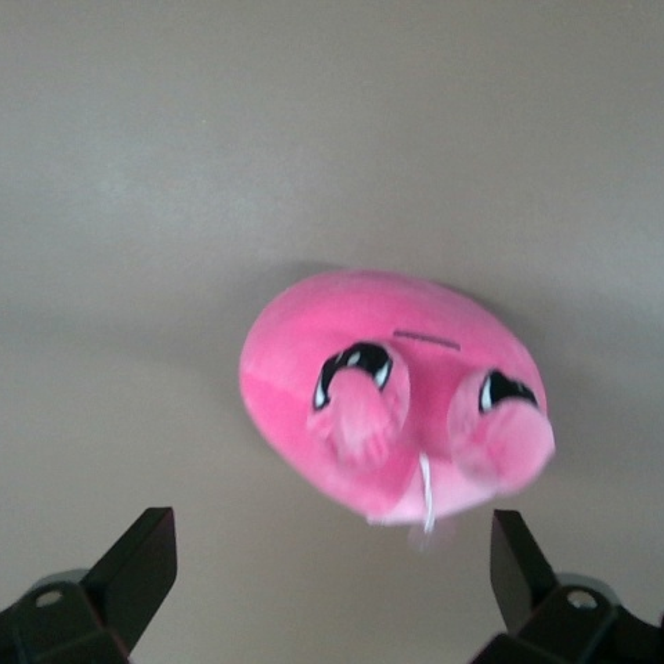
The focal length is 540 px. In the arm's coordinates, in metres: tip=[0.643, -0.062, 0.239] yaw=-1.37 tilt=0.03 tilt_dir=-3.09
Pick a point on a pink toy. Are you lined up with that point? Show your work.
Pink toy: pixel (394, 393)
Going straight down, the gripper lands at: (343, 461)
Error right in the image ≈ 0.023 m
Error up in the image ≈ 0.029 m
Image right, in the arm's axes = (cos(yaw), sin(yaw)) = (cos(-1.37), sin(-1.37)) = (0.199, -0.980)
Image up, in the arm's axes = (-sin(yaw), cos(yaw)) = (0.980, 0.199)
Move = error right × image right + error up × image up = 0.023 × (0.199, -0.980) + 0.029 × (0.980, 0.199) = (0.033, -0.017) m
New position = tip + move = (0.643, -0.062) + (0.033, -0.017) = (0.676, -0.079) m
Length of the move = √(0.033² + (-0.017)²) = 0.037 m
Lined up (within 0.02 m)? 0.037 ≥ 0.02, so no
